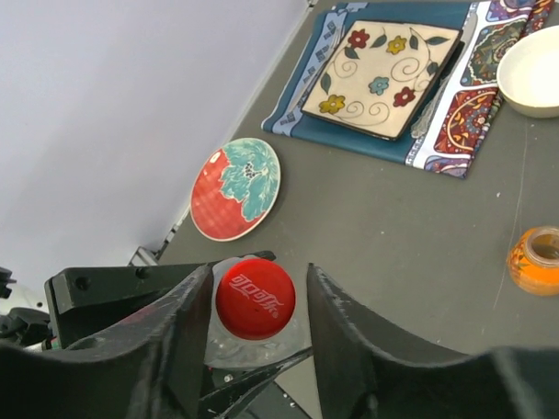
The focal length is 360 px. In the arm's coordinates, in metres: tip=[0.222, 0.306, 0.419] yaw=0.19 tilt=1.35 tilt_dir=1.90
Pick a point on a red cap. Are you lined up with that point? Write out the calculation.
Red cap: at (256, 294)
Spot straight below the gripper: (260, 272)
Error right in the image ≈ 0.005 m
Error up in the image ≈ -0.012 m
Image right, in the arm's axes = (cos(yaw), sin(yaw)) = (cos(0.19), sin(0.19)) = (0.982, 0.189)
Image up, in the arm's axes = (-sin(yaw), cos(yaw)) = (-0.189, 0.982)
Move = error right × image right + error up × image up = 0.005 × (0.982, 0.189) + (-0.012) × (-0.189, 0.982) = (0.007, -0.011) m
Target = tip + move = (0.222, 0.306) + (0.007, -0.011) = (0.229, 0.295) m
Length of the move = √(0.007² + (-0.011)²) = 0.013 m
Lined up (within 0.02 m)? 0.013 < 0.02, so yes
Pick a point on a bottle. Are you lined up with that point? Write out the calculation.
Bottle: at (254, 331)
Spot straight below the gripper: (260, 272)
Error right in the image ≈ 0.002 m
Error up in the image ≈ -0.025 m
Image right, in the arm's axes = (cos(yaw), sin(yaw)) = (cos(0.19), sin(0.19)) = (0.982, 0.189)
Image up, in the arm's axes = (-sin(yaw), cos(yaw)) = (-0.189, 0.982)
Move = error right × image right + error up × image up = 0.002 × (0.982, 0.189) + (-0.025) × (-0.189, 0.982) = (0.007, -0.024) m
Target = tip + move = (0.222, 0.306) + (0.007, -0.024) = (0.229, 0.282) m
Length of the move = √(0.007² + (-0.024)²) = 0.025 m
Lined up (within 0.02 m)? 0.025 ≥ 0.02, so no
